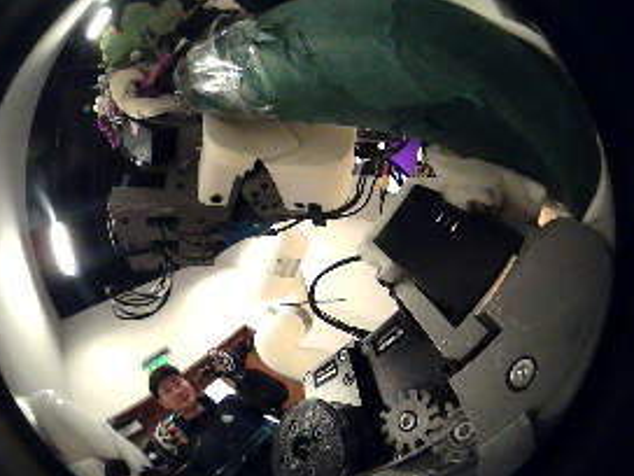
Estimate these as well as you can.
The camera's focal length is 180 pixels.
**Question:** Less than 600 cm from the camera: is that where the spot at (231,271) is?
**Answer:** yes

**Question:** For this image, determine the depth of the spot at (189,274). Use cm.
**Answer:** 225 cm

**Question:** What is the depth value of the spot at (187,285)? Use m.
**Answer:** 2.06 m

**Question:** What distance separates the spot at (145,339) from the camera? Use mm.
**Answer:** 1286 mm

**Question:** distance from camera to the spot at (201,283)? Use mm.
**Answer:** 2127 mm

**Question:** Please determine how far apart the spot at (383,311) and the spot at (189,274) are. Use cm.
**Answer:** 271 cm

